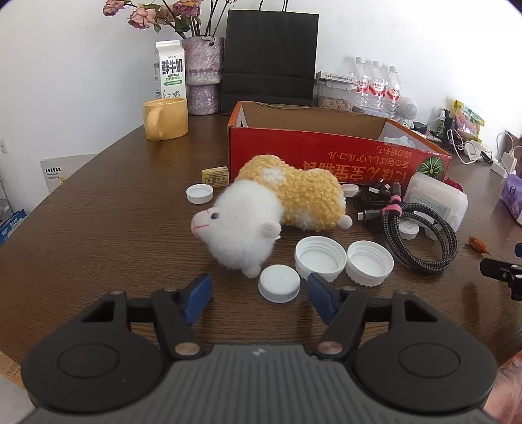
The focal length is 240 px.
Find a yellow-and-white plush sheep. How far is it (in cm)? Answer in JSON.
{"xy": [274, 208], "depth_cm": 18.4}
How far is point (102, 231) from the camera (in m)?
0.214
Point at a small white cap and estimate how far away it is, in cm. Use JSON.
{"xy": [279, 283], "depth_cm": 16.5}
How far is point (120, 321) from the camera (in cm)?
7.0
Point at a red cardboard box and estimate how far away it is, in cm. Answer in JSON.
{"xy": [326, 146], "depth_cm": 27.1}
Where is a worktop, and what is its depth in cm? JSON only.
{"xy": [107, 221], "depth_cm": 22.7}
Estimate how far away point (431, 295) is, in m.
0.163
